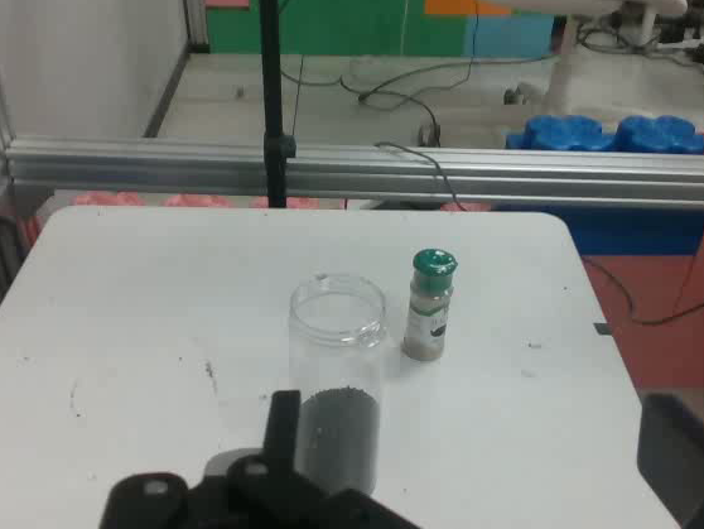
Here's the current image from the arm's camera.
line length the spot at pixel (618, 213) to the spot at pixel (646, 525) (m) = 0.75
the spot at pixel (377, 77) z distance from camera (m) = 2.65
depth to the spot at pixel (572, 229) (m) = 1.25
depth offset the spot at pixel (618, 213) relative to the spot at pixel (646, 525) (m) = 0.66
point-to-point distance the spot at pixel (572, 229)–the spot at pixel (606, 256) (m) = 0.09
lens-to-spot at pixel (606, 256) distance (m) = 1.29
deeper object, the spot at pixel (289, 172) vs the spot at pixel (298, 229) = spot at pixel (289, 172)
